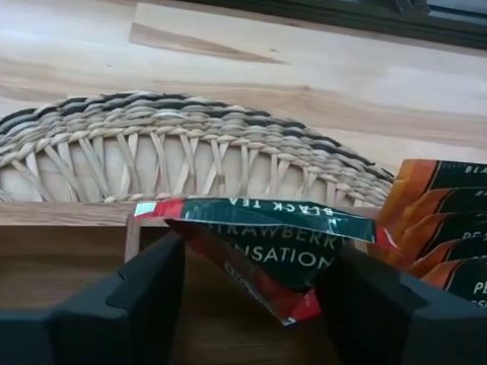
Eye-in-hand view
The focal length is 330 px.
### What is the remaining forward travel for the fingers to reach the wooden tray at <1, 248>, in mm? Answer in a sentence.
The gripper's remaining advance to be level with the wooden tray at <1, 248> is 8 mm.

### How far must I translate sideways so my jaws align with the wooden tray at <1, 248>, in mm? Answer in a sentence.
The left/right gap between the gripper fingers and the wooden tray at <1, 248> measures 89 mm left.

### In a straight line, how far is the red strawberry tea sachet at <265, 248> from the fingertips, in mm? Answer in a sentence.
The gap from the gripper tips to the red strawberry tea sachet at <265, 248> is around 29 mm.

